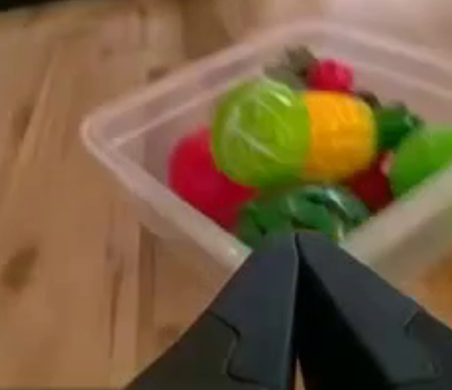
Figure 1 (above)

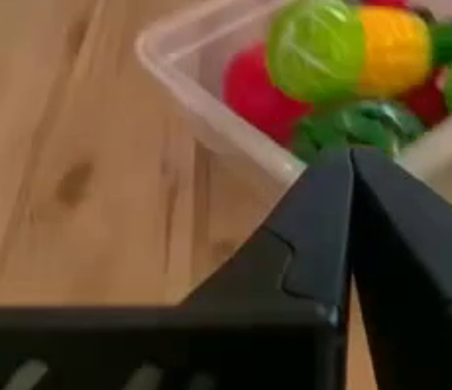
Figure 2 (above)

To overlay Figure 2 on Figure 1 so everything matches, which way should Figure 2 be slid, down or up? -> down
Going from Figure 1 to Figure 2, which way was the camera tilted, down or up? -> down
